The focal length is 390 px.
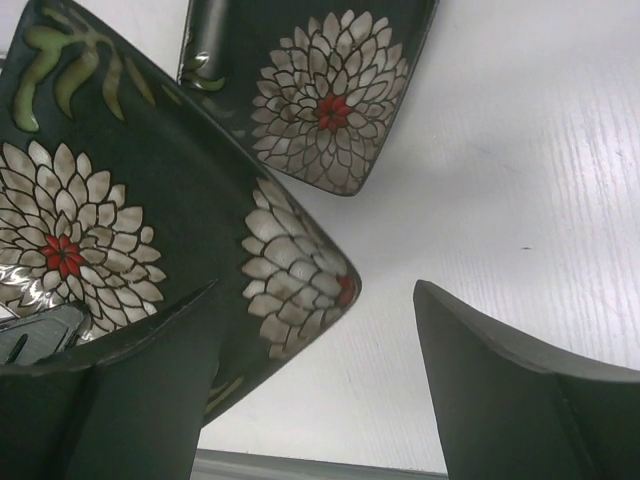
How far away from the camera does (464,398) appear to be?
0.098 m

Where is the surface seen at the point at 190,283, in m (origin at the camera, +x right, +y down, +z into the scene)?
(-0.071, 0.021, 0.210)

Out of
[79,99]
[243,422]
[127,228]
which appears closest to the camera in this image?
[79,99]

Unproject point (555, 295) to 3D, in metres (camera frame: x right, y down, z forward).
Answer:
(0.157, 0.034, 0.260)

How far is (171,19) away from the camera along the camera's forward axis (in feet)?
1.156

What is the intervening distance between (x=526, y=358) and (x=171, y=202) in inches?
6.47

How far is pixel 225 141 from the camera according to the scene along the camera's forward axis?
0.541 ft

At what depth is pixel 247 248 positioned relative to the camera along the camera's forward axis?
0.606 ft

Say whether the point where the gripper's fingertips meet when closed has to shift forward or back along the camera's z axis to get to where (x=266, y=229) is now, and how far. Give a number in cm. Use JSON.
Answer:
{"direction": "forward", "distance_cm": 2.9}

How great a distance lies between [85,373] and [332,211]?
0.871 feet

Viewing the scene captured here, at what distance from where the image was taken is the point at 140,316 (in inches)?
9.21

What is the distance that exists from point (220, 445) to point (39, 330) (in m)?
0.283

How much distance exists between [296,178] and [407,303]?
0.131 metres

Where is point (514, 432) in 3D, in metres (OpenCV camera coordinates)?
(0.036, 0.035, 0.073)

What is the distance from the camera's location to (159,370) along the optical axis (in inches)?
3.57

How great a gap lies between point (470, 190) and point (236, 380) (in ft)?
0.643

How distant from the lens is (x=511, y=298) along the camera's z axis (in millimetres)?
273

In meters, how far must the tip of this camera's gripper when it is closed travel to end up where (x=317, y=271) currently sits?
0.032

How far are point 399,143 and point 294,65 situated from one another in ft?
0.332

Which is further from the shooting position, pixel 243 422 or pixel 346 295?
pixel 243 422

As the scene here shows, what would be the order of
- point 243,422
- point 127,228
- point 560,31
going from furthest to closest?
point 243,422 → point 560,31 → point 127,228

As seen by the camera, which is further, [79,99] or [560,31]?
[560,31]

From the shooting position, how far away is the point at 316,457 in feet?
1.270

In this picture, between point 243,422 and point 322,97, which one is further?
point 243,422

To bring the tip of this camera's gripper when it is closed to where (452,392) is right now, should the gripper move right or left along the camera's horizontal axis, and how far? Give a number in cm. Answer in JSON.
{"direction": "right", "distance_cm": 3.8}

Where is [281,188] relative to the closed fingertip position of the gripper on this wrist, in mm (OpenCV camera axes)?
(-16, -42, 20)

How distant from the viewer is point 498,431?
79mm
